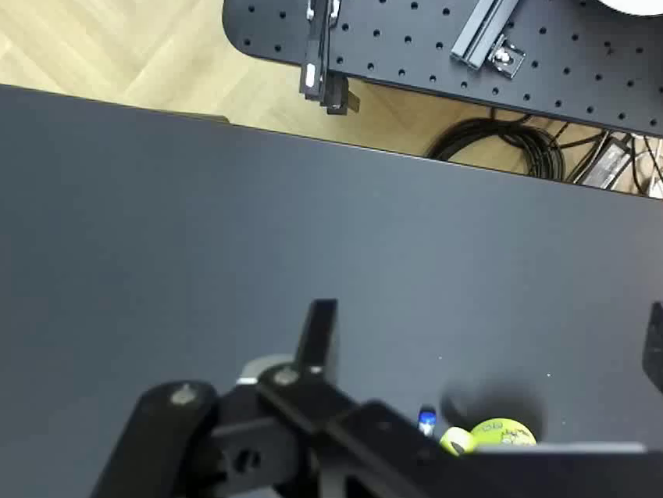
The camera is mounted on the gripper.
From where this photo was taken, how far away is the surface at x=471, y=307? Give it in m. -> It's about 0.611 metres away.
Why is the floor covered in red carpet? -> It isn't; the floor is light wood.
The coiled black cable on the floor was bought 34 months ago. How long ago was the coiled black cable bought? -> 34 months ago
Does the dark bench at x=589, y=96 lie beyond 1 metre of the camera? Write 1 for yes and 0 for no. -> 0
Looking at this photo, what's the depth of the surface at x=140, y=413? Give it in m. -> It's roughly 0.107 metres from the lens.
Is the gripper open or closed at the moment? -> I can't tell for sure, because the gripper is blurry and only partly in view.
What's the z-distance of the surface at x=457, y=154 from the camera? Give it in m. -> The surface at x=457, y=154 sits about 1.358 metres away.
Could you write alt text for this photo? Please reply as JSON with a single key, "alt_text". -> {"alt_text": "View from above of a plain dark tabletop with a blurry black gripper in the foreground, a few small colourful items near the bottom, and a perforated black surface over a wooden floor at the top."}
